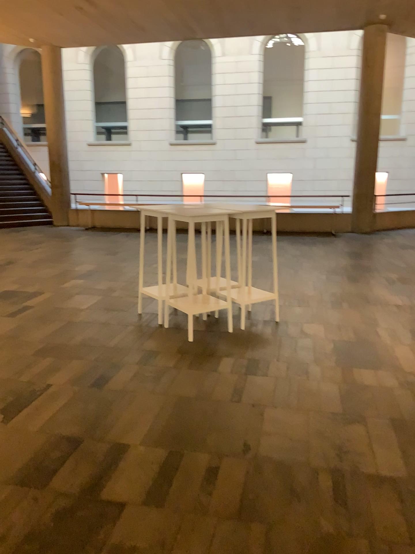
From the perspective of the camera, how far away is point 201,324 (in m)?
4.71

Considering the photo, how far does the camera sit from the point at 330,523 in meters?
2.05

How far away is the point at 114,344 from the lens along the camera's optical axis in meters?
4.12

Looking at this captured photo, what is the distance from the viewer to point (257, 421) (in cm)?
287

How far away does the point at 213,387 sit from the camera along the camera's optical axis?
10.9 ft

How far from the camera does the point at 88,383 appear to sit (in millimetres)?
3367

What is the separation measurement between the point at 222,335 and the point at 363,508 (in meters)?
2.38

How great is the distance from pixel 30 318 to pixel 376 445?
358cm

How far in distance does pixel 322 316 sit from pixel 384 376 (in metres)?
1.40

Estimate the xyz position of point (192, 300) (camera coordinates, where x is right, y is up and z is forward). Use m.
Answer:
(-0.14, -0.29, 4.42)

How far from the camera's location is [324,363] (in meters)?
3.76

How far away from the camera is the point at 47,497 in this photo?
2188 mm

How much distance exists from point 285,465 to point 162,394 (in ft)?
3.54

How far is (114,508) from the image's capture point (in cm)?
213

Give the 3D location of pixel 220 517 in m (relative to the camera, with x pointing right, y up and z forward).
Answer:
(0.06, -1.12, 2.08)

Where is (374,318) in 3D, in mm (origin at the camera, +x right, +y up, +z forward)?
(1763, -497, 4840)

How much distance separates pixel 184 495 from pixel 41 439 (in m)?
0.97

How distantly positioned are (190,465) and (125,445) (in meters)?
0.41
